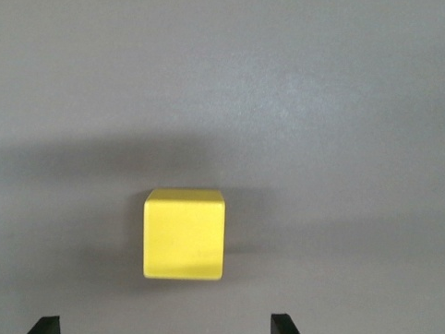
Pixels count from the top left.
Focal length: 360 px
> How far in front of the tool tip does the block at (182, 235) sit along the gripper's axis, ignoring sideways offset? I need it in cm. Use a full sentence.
The forward distance from the fingertips along the tool axis to the block at (182, 235) is 6.2 cm.
